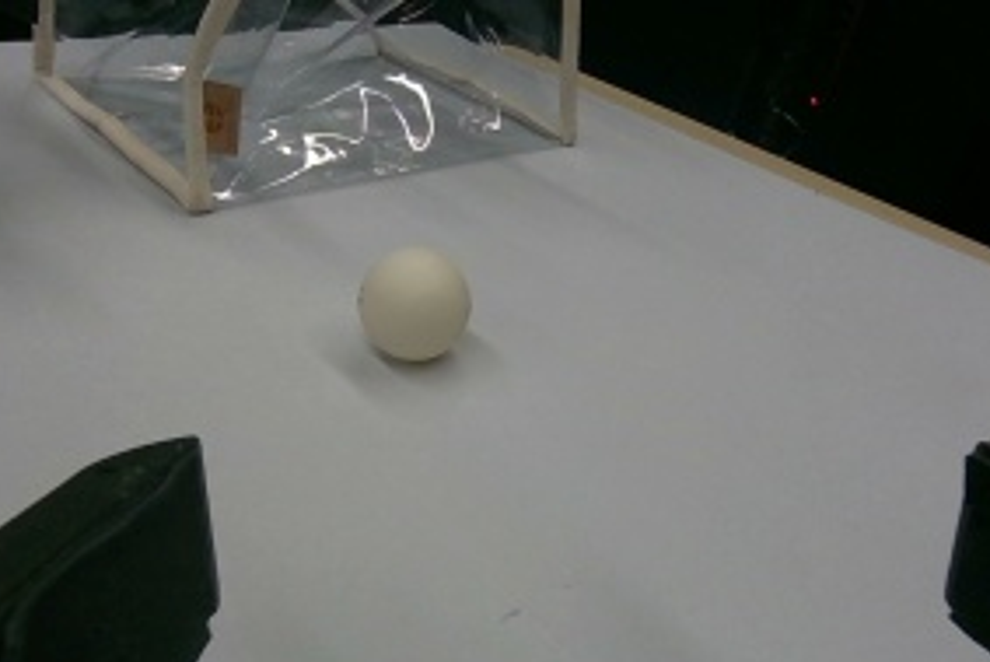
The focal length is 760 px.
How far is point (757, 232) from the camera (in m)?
0.422
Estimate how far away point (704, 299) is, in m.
0.351
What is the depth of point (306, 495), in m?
0.225
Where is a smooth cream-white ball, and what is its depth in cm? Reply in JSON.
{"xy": [411, 295], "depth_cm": 25.8}
